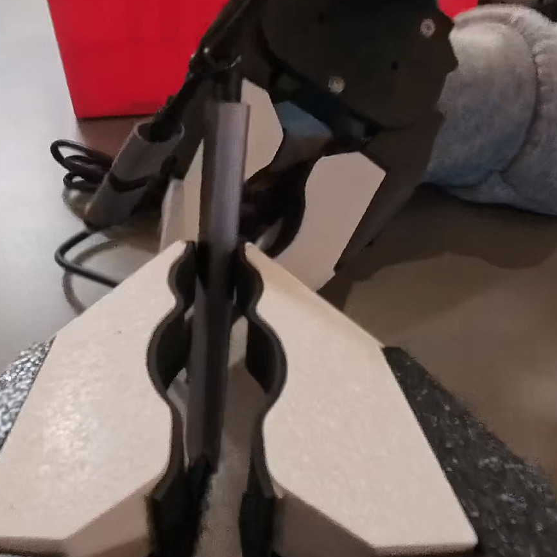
What's the camera depth reading for the red bin at pixel (147, 3), in centimetres?
30.5cm from the camera.

Say whether the hanging grey plug at pixel (133, 169) sits closer to the lens than the slim grey hub at pixel (223, 190) does. Write 1 for yes and 0 for no.
0

Please report the distance between the lens and the spot at (258, 99). Use centimetres.
I'd estimate 17.8cm.

The spot at (201, 22) or the spot at (243, 299), farther from camera?
Looks like the spot at (201, 22).

I'd like the distance from the camera to the spot at (480, 384). Use centimetres.
Roughly 22.5cm from the viewpoint.

depth of the spot at (425, 527)
Use centimetres.
I'd estimate 6.7cm.

